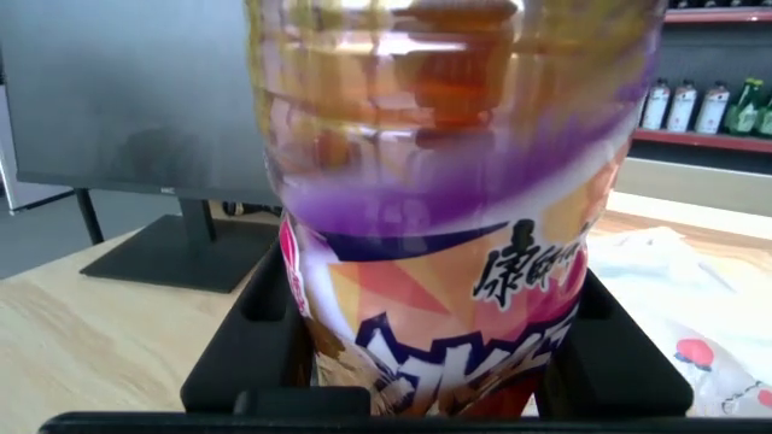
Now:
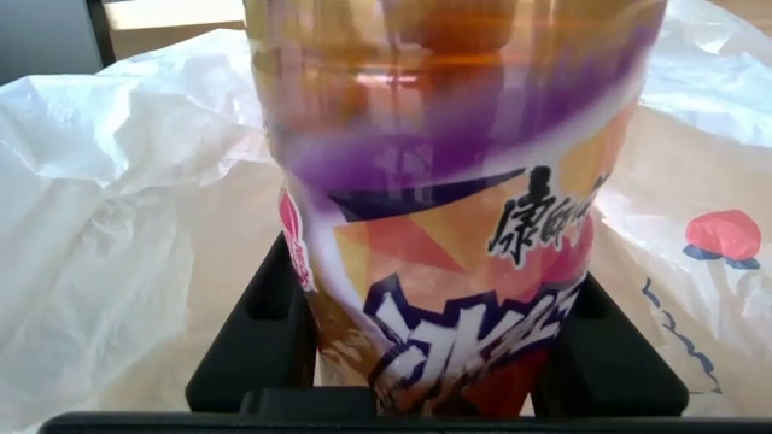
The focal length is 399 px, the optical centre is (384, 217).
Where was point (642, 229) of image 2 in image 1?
[661, 343]
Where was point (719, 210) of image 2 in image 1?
[702, 341]
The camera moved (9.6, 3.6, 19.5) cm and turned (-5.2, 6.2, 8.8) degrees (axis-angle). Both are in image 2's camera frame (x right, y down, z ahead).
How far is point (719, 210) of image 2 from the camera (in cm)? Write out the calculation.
Same point in image 1: (702, 341)
Lens distortion: small
Without the rotation = (702, 341) rotated by (5.2, -6.2, -8.8) degrees = (643, 253)
Shift in x = 643 − 719 = -76 px
Pixels from centre = 643 − 384 = 259 px
Depth = (focal length × move right − pixels from centre × move ahead) ÷ shift = (399 × 9.6 − 259 × 19.5) ÷ (-76) = (3830.4 − 5050.5) ÷ (-76) = -1220.1 ÷ (-76) = 16.1 cm
